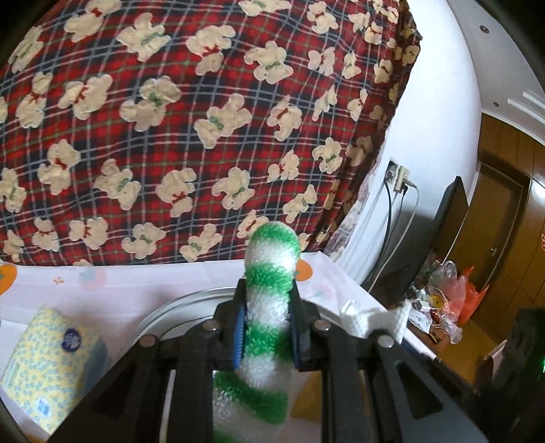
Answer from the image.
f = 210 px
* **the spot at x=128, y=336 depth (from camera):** 19 cm
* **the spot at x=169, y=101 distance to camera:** 20 cm
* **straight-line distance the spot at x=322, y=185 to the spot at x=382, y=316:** 33 cm
